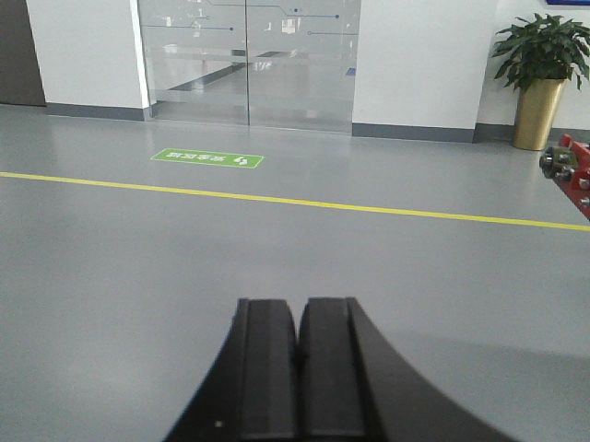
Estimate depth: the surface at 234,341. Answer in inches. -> 5 in
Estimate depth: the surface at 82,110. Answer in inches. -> 156 in
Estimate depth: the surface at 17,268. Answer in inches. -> 71 in
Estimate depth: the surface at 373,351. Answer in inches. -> 4 in
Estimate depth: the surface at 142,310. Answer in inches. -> 62 in
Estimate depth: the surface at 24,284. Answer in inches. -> 67 in
